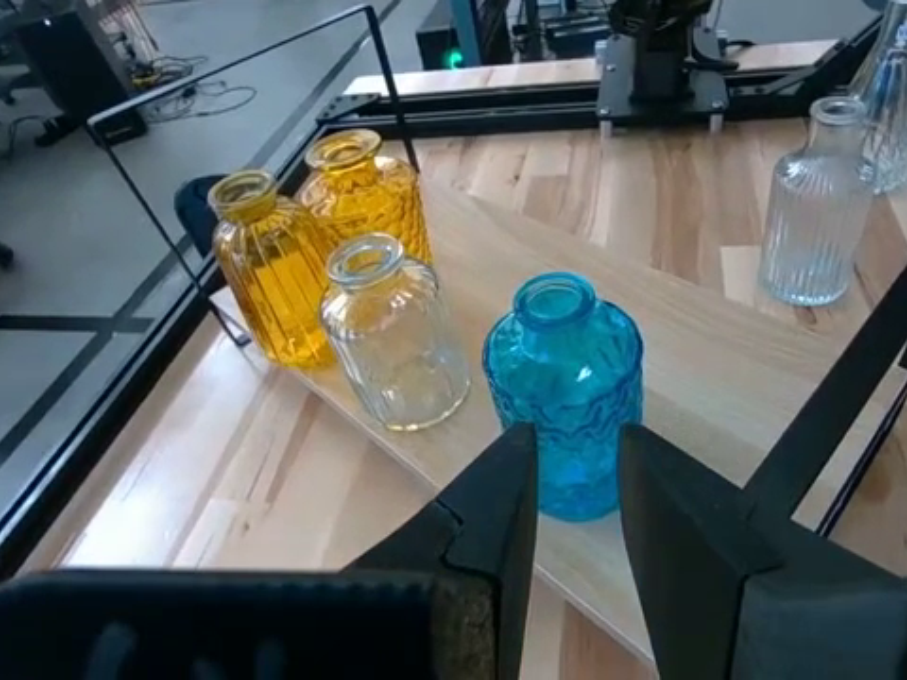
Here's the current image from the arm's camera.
**Question:** Along whichever side is longest, how long is the amber vase at (274,246) in centimeters? Reply in plain English.
**Answer:** Around 11.7 centimetres, longest side.

**Question:** gripper aperture needed for the amber vase at (274,246) in centimeters? Reply in plain English.
**Answer:** Around 6.2 centimetres across.

**Question:** I'd like the distance from the camera to the amber vase at (274,246). (in centimeters) Reply in plain English.
**Answer:** Estimated at 32.6 centimetres.

